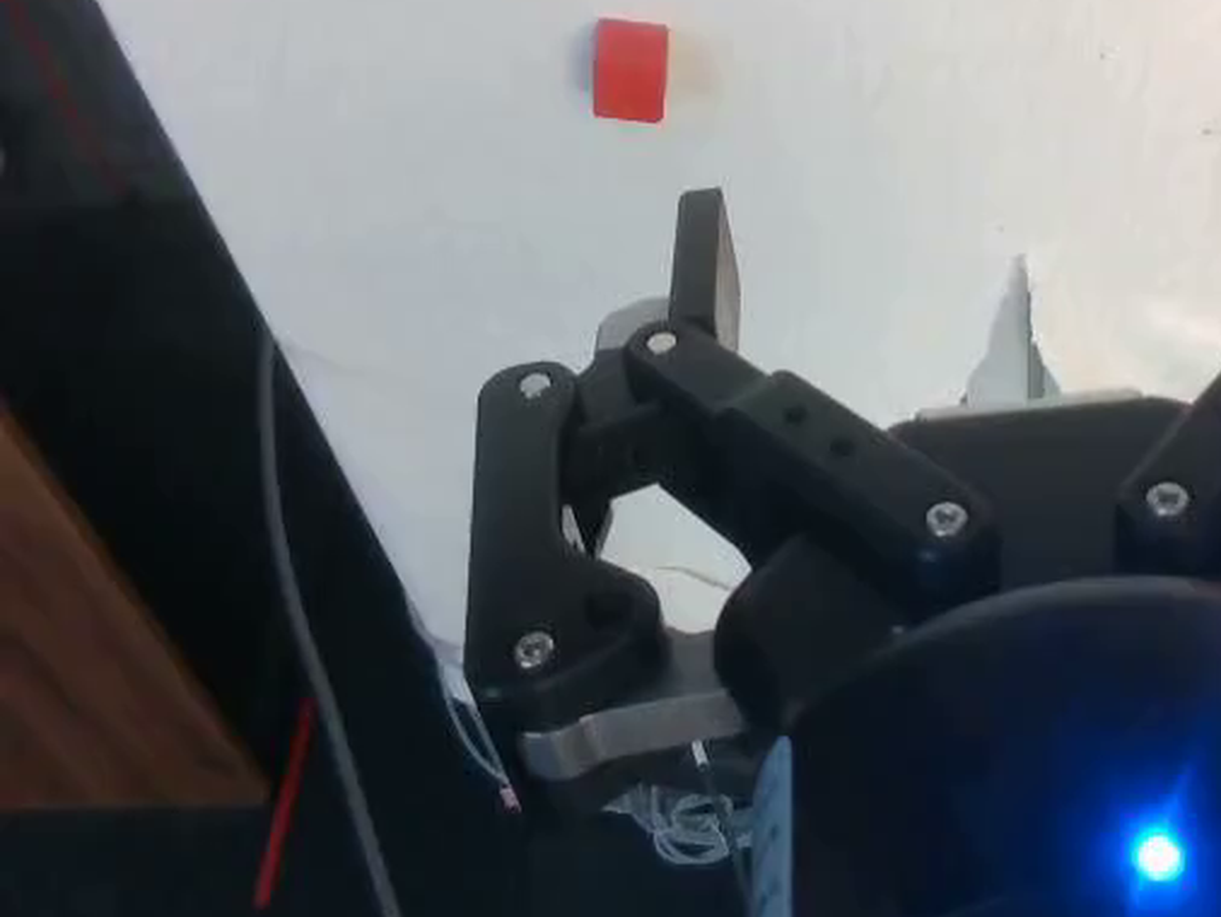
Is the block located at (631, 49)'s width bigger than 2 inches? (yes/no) no
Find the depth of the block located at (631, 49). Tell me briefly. Roughly 23.4 inches from the viewpoint.
